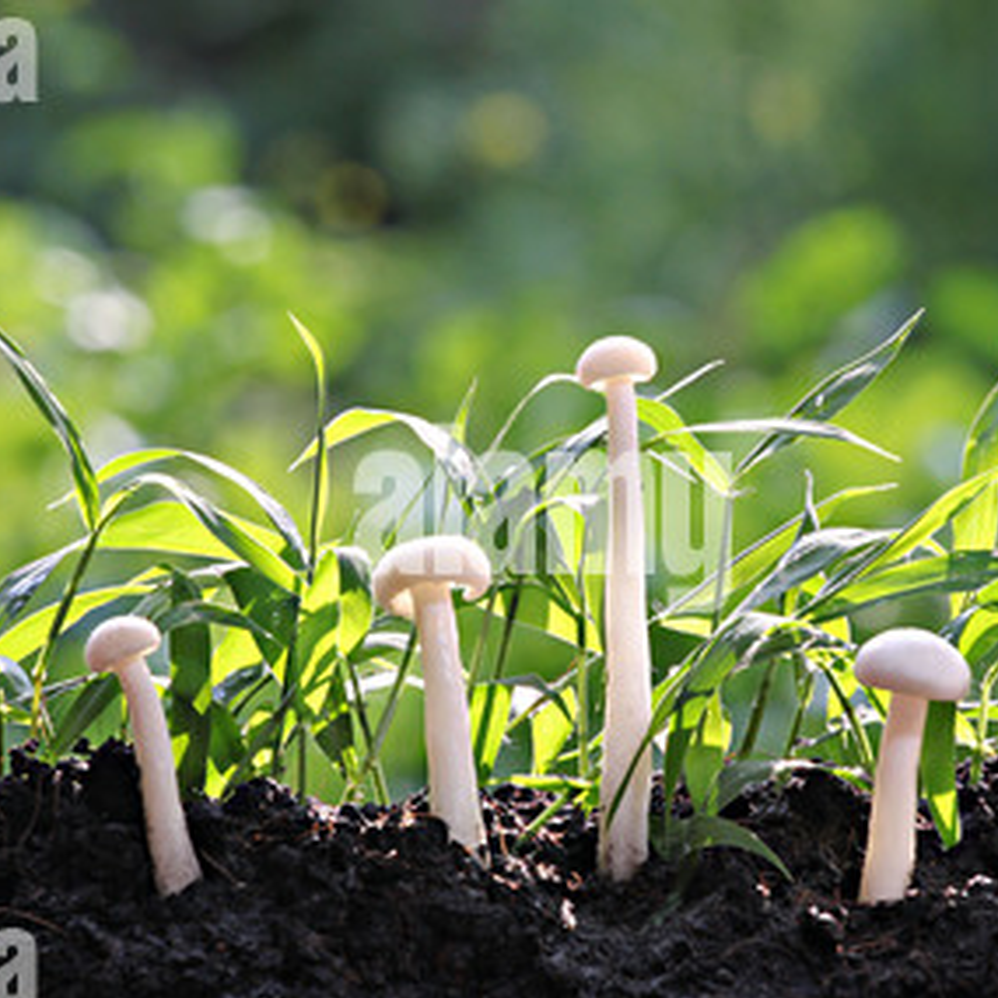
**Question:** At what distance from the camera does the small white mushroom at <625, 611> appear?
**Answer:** ~489 millimeters

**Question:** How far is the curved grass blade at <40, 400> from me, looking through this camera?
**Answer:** ~479 millimeters

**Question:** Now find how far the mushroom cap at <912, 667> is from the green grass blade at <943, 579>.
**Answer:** ~40 millimeters

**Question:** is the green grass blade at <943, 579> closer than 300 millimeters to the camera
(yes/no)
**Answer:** no

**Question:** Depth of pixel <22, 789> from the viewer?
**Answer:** ~485 millimeters

